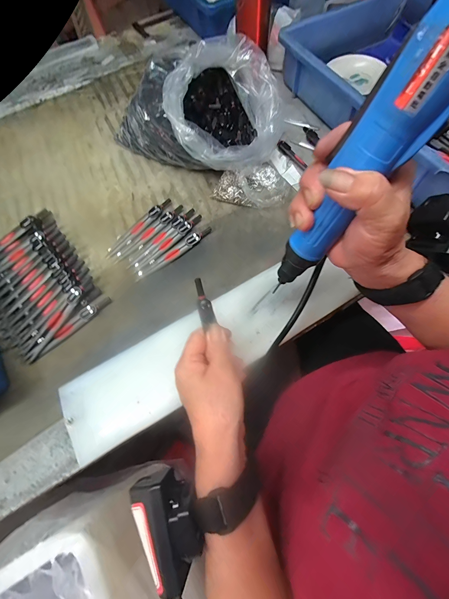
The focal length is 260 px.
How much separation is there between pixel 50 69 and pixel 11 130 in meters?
0.188

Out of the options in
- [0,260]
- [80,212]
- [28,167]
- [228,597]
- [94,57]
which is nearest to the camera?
[228,597]

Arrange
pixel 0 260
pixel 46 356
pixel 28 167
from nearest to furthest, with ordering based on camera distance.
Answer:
pixel 46 356 < pixel 0 260 < pixel 28 167

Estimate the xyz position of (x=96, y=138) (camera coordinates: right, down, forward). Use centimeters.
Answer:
(-24.0, -30.2, 49.2)

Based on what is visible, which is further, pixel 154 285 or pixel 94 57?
pixel 94 57

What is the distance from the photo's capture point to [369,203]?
0.159 meters

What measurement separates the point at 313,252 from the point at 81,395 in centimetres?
30.1

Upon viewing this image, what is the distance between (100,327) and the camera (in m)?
0.349

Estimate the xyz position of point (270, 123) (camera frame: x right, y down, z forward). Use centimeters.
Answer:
(7.3, -28.3, 42.1)

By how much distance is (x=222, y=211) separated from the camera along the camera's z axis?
0.415 m

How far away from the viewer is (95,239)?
0.407 meters

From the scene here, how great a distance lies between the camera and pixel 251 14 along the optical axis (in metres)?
0.439

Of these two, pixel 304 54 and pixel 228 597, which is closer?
pixel 228 597

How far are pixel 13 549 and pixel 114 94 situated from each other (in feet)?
2.309

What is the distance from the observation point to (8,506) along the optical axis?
28.0 centimetres

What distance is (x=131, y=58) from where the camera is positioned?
1.903 feet

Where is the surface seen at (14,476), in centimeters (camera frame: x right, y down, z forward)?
(-23.3, 19.6, 29.2)

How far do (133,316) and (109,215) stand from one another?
0.182 metres

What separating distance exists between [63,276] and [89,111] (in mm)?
382

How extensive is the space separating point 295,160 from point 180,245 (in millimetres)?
249

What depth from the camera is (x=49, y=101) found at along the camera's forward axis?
542 mm

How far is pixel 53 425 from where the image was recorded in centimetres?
31.0

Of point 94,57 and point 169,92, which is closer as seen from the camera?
point 169,92
